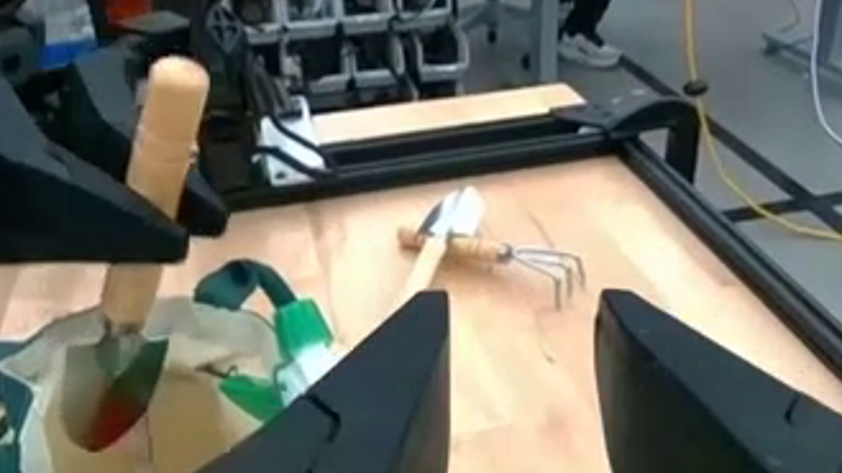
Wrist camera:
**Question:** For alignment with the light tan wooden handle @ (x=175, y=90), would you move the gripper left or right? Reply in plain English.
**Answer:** With respect to the fingers, the light tan wooden handle @ (x=175, y=90) is located on the left.

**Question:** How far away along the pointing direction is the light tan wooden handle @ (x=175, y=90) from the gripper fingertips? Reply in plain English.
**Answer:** Measured along the approach axis, the fingertips are short of the light tan wooden handle @ (x=175, y=90) by 128 mm.

